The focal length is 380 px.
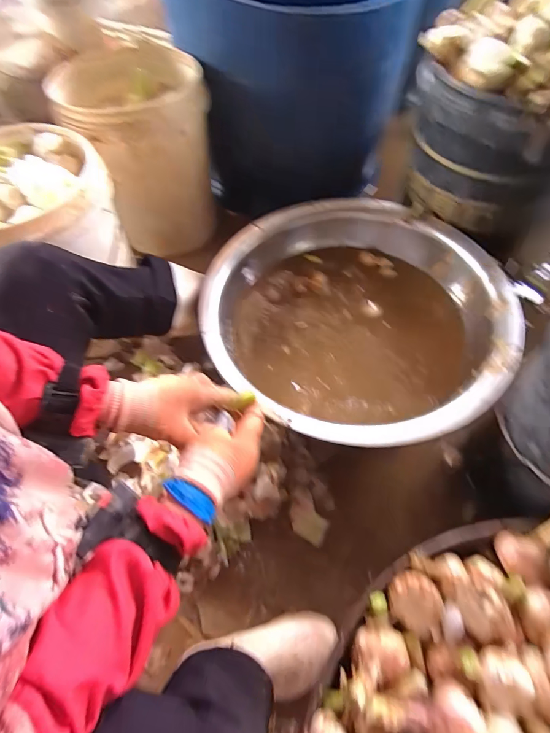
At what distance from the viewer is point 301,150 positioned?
1067 millimetres

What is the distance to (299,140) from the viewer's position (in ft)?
3.38

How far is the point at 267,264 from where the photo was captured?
0.87 meters

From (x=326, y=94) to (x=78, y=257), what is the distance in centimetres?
64.6

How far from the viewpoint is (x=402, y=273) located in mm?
867

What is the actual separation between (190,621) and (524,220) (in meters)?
0.97

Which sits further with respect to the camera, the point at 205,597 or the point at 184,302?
the point at 184,302

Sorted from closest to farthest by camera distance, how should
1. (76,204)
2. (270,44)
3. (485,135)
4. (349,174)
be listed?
(76,204), (485,135), (270,44), (349,174)

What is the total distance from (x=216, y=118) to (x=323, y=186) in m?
0.38

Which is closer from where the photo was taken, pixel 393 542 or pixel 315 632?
pixel 315 632

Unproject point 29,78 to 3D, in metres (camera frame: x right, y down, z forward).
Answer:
(-0.816, -0.957, 1.257)

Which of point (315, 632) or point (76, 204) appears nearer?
point (315, 632)

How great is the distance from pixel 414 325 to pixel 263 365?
329 mm

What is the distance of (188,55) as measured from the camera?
33.85 inches

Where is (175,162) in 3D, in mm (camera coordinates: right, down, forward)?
(-229, -467, 870)

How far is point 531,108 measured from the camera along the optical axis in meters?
0.61

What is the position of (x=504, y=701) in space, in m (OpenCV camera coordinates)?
(0.216, 0.315, 0.356)

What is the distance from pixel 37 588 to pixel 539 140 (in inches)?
34.77

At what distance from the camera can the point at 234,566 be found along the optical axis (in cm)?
63.8

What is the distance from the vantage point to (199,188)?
3.349 feet

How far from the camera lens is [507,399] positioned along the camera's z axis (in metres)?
0.57

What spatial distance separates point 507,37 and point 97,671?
3.321ft

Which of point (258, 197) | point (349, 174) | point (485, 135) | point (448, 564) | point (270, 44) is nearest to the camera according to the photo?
point (448, 564)
